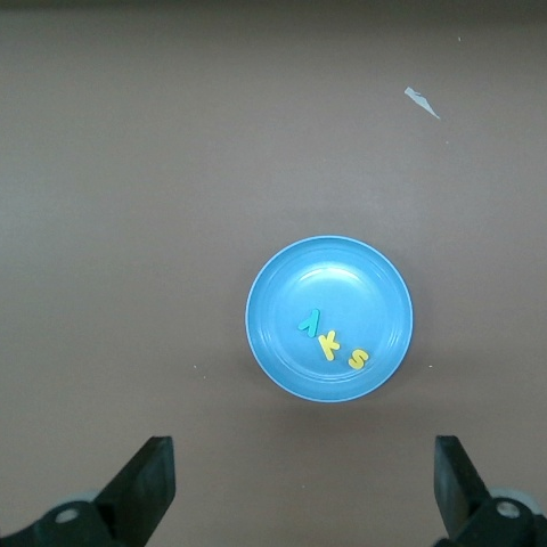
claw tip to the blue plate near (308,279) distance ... 38.0 centimeters
